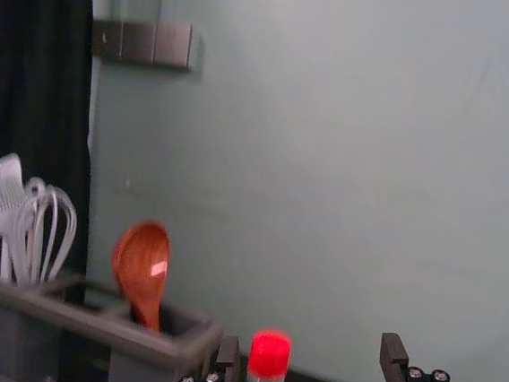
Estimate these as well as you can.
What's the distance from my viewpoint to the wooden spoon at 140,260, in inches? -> 11.9 inches.
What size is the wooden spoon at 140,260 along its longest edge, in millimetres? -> 74 millimetres.
